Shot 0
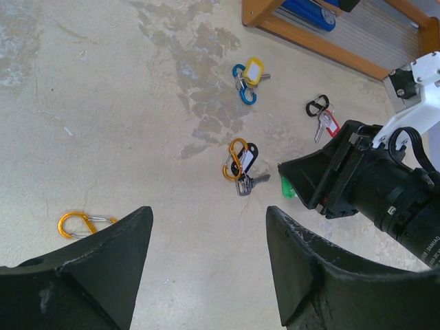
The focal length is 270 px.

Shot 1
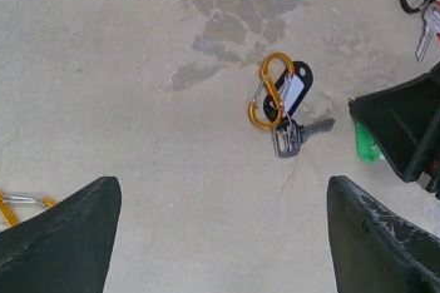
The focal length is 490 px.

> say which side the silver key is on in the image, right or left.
Right
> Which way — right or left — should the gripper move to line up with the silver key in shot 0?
Right
